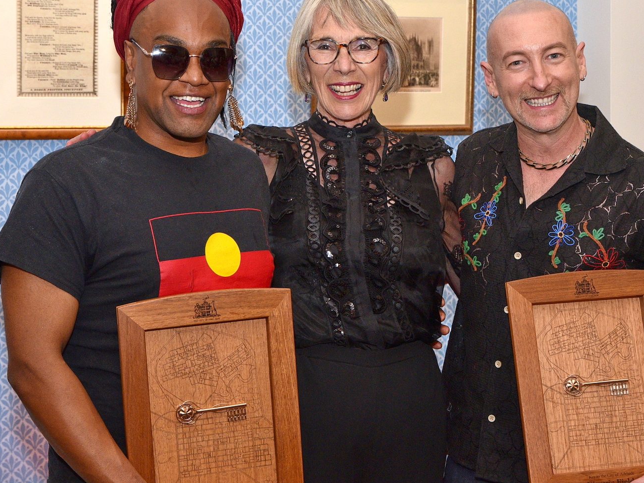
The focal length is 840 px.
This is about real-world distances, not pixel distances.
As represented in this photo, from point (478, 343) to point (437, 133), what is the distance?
1.41 metres

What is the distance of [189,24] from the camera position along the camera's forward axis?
6.07ft

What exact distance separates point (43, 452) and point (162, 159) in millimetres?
1633

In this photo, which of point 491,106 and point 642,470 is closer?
point 642,470

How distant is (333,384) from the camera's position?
215 cm

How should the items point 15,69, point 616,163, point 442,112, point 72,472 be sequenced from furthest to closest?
1. point 442,112
2. point 15,69
3. point 616,163
4. point 72,472

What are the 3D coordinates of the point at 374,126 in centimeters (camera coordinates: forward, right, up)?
(244, 15, 33)

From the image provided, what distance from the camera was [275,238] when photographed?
2.25 meters

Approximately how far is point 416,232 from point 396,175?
174 mm

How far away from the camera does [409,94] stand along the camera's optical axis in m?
3.41

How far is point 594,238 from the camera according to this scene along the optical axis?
6.95ft

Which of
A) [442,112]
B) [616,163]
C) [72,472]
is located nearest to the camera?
[72,472]

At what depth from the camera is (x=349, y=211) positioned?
228 cm

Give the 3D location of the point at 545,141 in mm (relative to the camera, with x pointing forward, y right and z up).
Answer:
(2236, 597, 268)

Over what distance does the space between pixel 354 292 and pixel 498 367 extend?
43 cm

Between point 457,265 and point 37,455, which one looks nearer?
point 457,265

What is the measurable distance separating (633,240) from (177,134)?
45.5 inches

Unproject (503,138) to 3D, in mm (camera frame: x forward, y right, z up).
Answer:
(2380, 516, 292)

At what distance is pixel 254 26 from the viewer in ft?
10.5

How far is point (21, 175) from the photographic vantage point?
3006 mm

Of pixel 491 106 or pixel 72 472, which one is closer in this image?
pixel 72 472

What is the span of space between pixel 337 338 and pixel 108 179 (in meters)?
0.75

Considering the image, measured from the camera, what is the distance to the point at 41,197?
1683mm
